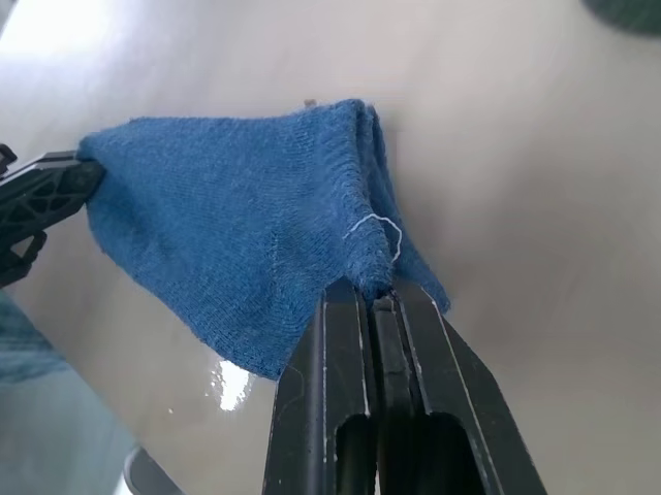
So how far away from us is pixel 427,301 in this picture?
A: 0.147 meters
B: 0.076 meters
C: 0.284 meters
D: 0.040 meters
B

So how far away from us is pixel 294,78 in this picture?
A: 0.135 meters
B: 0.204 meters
B

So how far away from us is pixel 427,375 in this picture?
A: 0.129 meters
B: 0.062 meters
B

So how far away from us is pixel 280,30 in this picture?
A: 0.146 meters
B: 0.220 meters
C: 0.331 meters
B

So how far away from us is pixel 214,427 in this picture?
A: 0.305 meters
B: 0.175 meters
B

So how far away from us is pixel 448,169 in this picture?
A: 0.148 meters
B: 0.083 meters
A

